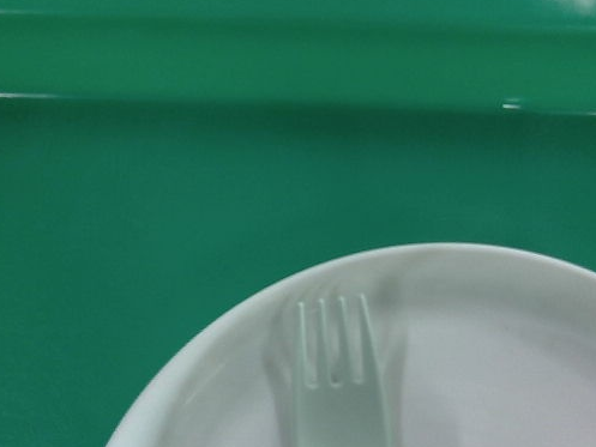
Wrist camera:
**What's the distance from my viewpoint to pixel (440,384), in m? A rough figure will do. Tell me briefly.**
The camera sees pixel (440,384) at a depth of 0.15 meters.

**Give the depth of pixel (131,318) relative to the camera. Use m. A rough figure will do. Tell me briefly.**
The camera is separated from pixel (131,318) by 0.16 meters.

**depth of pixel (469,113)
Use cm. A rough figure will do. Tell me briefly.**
Pixel (469,113) appears at a camera distance of 16 centimeters.

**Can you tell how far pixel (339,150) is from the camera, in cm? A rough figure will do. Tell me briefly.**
Relative to the camera, pixel (339,150) sits at a depth of 16 centimeters.

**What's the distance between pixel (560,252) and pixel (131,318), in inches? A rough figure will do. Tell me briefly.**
The straight-line distance between pixel (560,252) and pixel (131,318) is 5 inches.

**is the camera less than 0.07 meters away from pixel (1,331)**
No.

